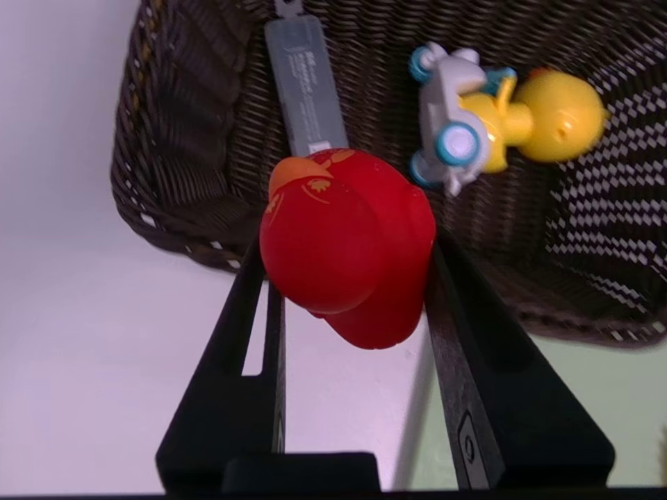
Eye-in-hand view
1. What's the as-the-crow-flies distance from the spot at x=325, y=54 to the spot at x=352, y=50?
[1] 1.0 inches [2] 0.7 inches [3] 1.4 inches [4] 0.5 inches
[3]
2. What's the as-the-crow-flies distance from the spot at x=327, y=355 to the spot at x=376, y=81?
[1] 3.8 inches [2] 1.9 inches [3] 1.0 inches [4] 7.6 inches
[4]
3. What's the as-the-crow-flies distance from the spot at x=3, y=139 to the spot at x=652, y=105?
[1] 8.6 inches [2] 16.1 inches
[2]
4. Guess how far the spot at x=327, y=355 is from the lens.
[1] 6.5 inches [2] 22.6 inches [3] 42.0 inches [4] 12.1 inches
[4]
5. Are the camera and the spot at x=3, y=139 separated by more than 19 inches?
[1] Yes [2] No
[2]
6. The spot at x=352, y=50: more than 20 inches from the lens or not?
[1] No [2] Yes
[1]
